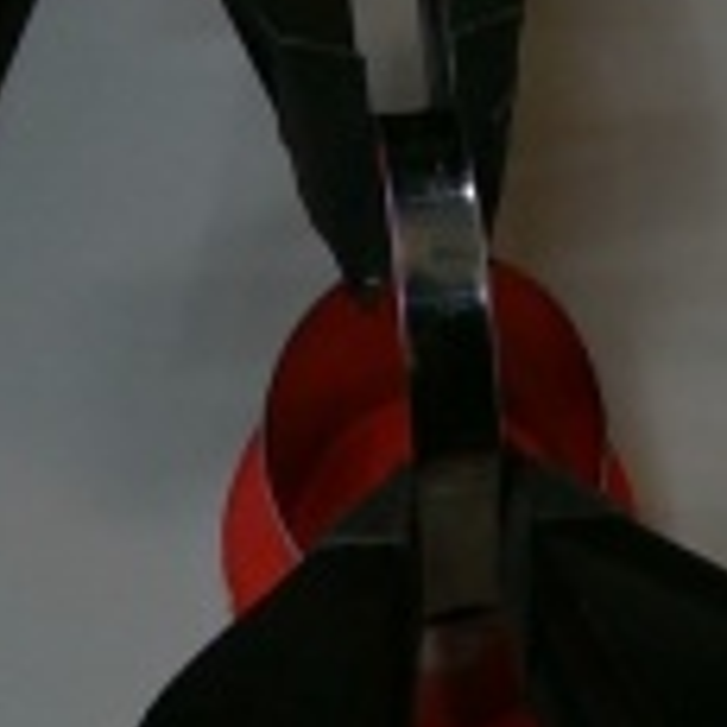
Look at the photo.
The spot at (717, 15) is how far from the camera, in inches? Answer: 9.9 in
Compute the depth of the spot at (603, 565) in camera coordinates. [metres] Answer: 0.105 m
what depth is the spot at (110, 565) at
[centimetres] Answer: 19.3 cm
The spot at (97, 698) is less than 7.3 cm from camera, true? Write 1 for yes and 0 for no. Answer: 0
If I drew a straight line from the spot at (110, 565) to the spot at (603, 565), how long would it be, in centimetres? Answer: 11.6 cm
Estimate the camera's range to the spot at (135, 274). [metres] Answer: 0.230 m
